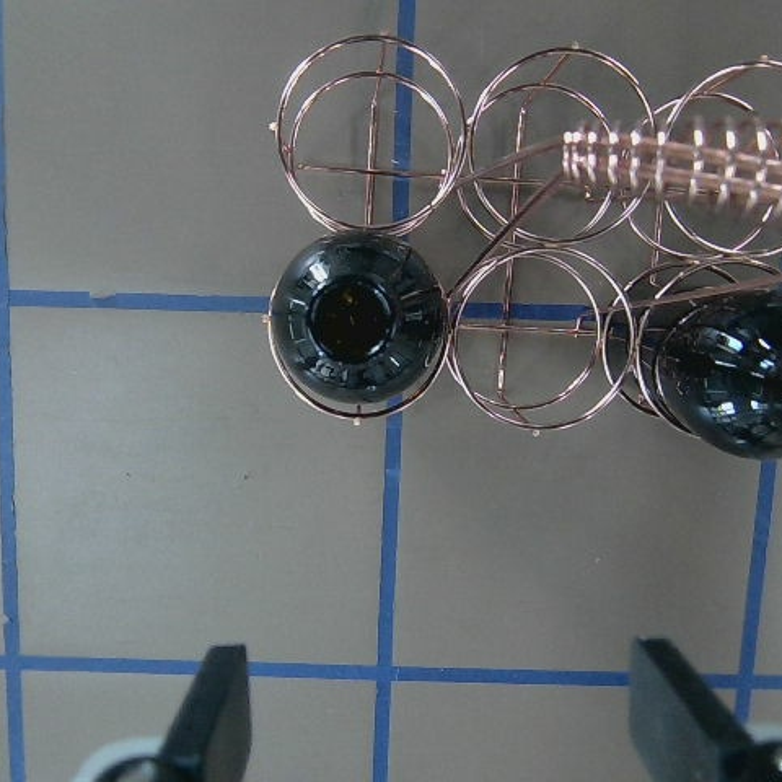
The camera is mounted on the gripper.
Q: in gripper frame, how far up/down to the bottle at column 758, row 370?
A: Up by 0.054m
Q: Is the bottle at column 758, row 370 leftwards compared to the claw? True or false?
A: False
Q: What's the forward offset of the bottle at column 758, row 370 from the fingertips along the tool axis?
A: Approximately 0.133m
